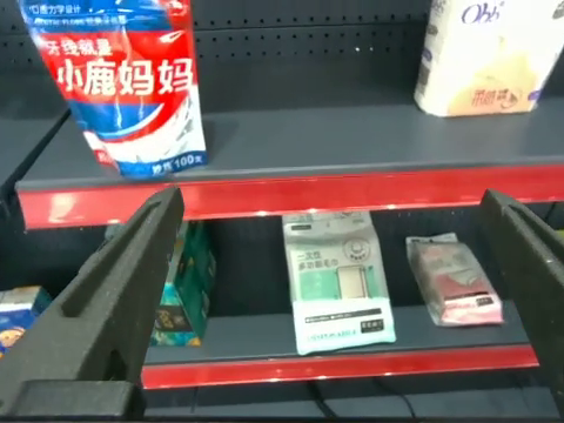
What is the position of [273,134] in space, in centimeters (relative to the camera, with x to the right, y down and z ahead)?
(-1.0, -8.6, 43.8)

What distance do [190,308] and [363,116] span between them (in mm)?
420

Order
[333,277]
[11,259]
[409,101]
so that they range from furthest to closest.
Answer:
[11,259], [333,277], [409,101]

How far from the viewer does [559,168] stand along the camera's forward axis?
0.359 m

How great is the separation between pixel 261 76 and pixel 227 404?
80.3cm

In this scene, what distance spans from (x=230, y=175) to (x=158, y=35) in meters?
0.134

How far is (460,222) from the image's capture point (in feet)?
2.746

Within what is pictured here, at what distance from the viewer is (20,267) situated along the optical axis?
0.860 meters

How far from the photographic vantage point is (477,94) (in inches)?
16.52

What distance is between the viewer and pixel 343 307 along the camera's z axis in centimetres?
65.9

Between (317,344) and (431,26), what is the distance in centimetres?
49.1

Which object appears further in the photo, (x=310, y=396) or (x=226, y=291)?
(x=310, y=396)

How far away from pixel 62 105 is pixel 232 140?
26.3cm

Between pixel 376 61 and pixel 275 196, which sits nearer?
pixel 275 196

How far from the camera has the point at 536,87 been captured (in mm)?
412

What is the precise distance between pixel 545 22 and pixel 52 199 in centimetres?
52.0

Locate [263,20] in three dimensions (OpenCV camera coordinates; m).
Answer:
(-0.027, -0.281, 0.575)

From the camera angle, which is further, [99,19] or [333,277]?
[333,277]

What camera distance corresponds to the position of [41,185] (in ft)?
1.312

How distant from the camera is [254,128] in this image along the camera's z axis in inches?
17.88

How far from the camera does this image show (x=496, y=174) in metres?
0.364

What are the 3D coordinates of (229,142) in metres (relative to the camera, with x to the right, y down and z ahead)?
(-0.058, -0.075, 0.430)

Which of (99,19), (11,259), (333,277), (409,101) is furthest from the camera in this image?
(11,259)
